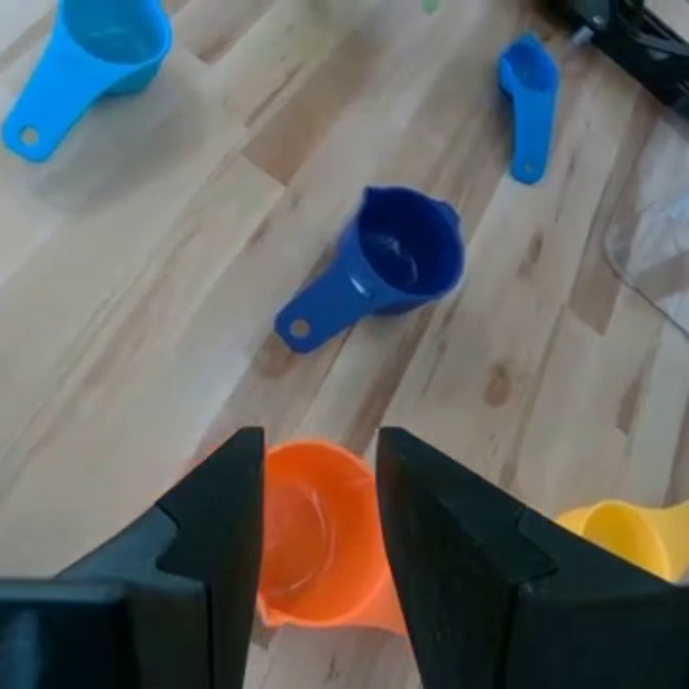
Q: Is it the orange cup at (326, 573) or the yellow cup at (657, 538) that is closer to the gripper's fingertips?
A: The orange cup.
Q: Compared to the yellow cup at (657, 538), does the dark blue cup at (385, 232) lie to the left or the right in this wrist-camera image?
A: Left.
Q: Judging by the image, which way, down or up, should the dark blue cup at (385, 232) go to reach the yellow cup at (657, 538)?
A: Down.
